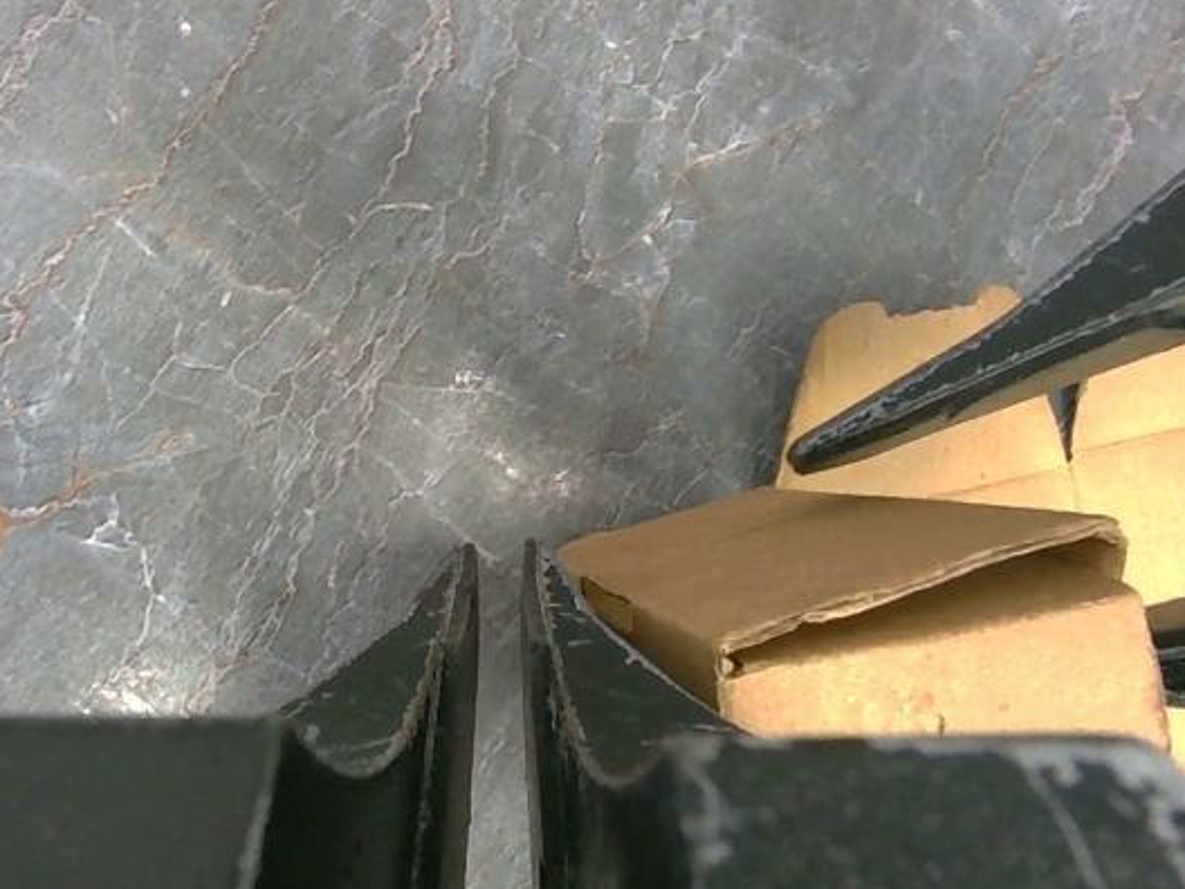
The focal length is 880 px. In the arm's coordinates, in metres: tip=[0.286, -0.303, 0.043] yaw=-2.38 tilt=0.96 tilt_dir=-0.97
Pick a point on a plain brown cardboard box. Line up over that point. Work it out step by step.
Plain brown cardboard box: pixel (818, 613)
Spot straight below the gripper: (462, 560)
Error right in the image ≈ 0.023 m
Error up in the image ≈ -0.003 m
Image right, in the arm's axes = (cos(yaw), sin(yaw)) = (cos(-2.38), sin(-2.38)) = (-0.724, -0.690)
Image up, in the arm's axes = (-sin(yaw), cos(yaw)) = (0.690, -0.724)
Move = error right × image right + error up × image up = 0.023 × (-0.724, -0.690) + (-0.003) × (0.690, -0.724) = (-0.019, -0.014) m
Goal = tip + move = (0.286, -0.303) + (-0.019, -0.014) = (0.267, -0.317) m
Length of the move = √((-0.019)² + (-0.014)²) = 0.024 m
Lined up before the move (within 0.02 m)? 0.024 ≥ 0.02, so no
